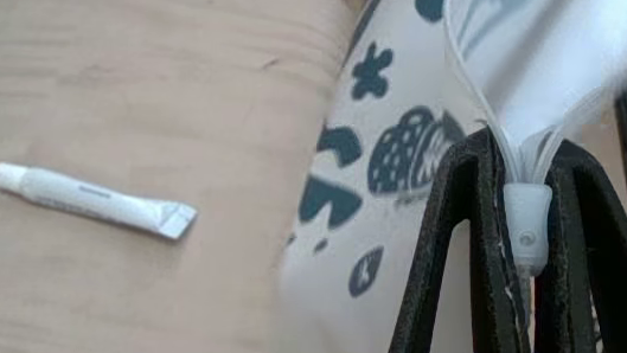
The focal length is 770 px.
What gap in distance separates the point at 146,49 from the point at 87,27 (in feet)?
0.100

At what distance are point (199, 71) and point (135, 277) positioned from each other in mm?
112

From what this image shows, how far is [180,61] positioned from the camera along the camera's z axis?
367 mm

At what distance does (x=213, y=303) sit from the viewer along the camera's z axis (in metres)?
0.284

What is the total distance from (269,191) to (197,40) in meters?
0.097

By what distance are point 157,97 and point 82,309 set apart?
10.7 centimetres

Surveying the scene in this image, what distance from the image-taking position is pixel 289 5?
1.306ft

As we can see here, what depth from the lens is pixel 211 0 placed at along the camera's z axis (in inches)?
15.63

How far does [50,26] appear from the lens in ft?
1.243

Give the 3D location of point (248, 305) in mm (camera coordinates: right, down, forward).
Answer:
(-22, 46, 284)

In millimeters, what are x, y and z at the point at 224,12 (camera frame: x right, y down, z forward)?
(-41, -80, 392)

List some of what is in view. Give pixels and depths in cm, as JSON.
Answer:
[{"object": "tiny slim white toiletry tube", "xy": [95, 199], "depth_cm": 30.1}]

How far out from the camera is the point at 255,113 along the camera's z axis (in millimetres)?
348

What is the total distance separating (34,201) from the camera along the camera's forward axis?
0.310 m

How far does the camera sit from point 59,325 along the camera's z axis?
0.909 ft
